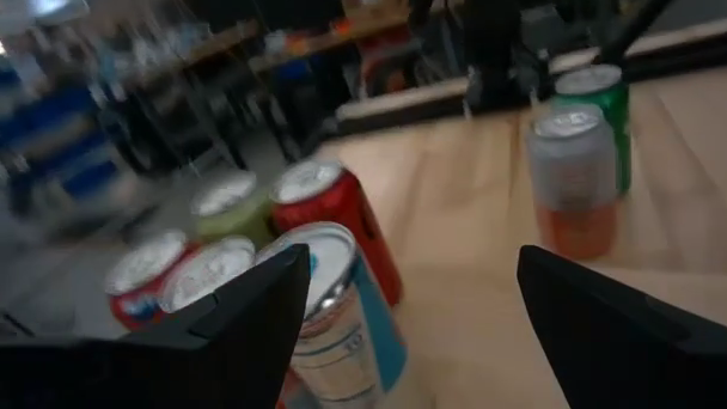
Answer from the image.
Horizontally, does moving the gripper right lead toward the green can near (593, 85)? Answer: Yes.
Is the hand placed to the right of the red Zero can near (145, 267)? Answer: Yes.
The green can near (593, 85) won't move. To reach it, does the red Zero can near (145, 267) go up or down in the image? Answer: Up.
